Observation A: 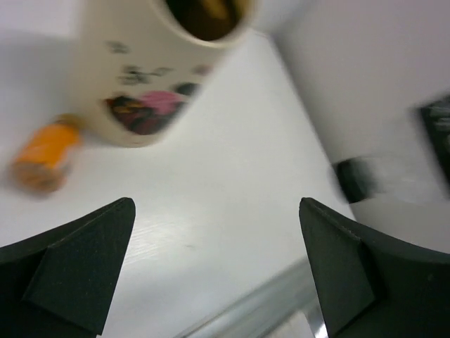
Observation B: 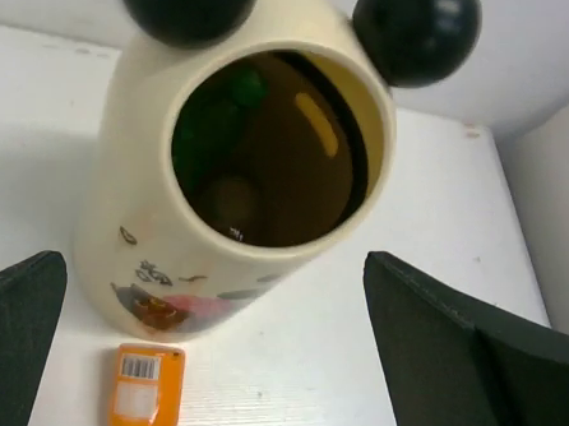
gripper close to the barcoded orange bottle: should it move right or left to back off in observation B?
Right

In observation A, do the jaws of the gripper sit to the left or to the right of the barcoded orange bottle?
Right

